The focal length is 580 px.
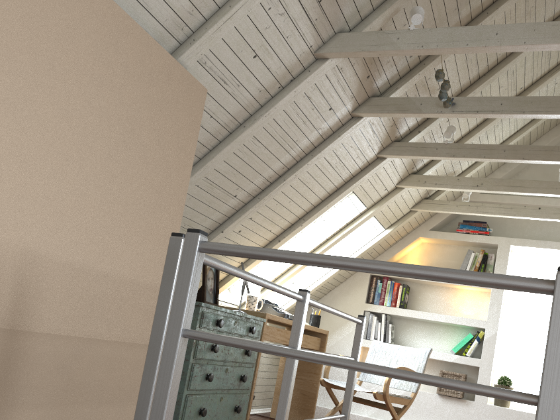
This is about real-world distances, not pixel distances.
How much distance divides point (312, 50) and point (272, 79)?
209mm

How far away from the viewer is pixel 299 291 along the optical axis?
1894mm

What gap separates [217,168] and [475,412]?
3.16 metres

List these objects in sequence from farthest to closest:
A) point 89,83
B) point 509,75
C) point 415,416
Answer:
point 415,416
point 509,75
point 89,83

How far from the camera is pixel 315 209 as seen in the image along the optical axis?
12.4 ft

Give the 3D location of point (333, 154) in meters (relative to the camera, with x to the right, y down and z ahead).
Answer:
(0.31, -0.31, 3.38)

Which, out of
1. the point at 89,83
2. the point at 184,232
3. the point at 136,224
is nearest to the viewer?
the point at 89,83

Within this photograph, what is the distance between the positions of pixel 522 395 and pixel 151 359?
27.3 inches

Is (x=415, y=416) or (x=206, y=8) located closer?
(x=206, y=8)

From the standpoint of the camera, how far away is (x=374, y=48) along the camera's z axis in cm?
250

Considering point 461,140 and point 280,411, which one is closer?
point 280,411

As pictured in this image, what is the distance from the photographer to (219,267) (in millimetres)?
1362

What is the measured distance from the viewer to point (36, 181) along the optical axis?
1.57 meters

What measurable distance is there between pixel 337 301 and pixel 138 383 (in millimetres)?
3452

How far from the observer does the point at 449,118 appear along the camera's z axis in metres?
3.83

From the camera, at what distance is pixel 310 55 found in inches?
103

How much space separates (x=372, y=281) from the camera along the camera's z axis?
207 inches

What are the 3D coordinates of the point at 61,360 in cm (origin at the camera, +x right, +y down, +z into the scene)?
(-65, 44, 167)

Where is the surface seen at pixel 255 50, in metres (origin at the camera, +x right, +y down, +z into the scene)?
(-0.10, -0.62, 2.40)

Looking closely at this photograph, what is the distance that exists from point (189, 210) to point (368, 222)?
2.21m

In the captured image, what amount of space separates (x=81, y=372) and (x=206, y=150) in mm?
1270

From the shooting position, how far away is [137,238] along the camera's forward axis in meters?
1.97

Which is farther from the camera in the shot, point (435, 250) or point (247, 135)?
point (435, 250)
